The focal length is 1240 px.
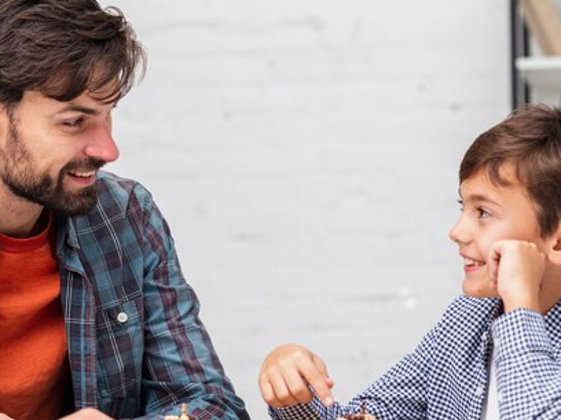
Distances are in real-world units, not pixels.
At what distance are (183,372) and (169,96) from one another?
1.75 metres

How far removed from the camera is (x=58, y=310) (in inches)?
73.8

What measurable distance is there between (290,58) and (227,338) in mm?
807

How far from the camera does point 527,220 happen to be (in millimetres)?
1658

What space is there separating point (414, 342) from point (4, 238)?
5.78ft

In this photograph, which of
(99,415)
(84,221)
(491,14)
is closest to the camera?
(99,415)

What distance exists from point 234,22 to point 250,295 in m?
0.78

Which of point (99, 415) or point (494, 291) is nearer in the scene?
point (99, 415)

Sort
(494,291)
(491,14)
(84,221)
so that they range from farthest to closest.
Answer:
(491,14)
(84,221)
(494,291)

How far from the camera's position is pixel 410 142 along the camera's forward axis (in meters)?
3.41

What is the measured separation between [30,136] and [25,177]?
7 cm

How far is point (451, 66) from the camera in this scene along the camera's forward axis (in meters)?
3.40

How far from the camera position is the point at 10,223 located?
1884 mm

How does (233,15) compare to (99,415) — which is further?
(233,15)

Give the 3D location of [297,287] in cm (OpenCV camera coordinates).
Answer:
(5, 22, 345)

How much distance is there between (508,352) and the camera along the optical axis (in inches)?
58.5

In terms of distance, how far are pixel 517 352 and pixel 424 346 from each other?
350mm

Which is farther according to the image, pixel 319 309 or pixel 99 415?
pixel 319 309

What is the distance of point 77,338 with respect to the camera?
183 cm

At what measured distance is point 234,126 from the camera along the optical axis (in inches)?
138

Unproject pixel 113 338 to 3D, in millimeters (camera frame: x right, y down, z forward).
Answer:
(-255, 196, 1889)

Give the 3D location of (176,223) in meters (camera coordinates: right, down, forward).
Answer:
(-0.29, 0.04, 3.52)

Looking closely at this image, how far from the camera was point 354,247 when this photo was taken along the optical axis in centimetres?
343
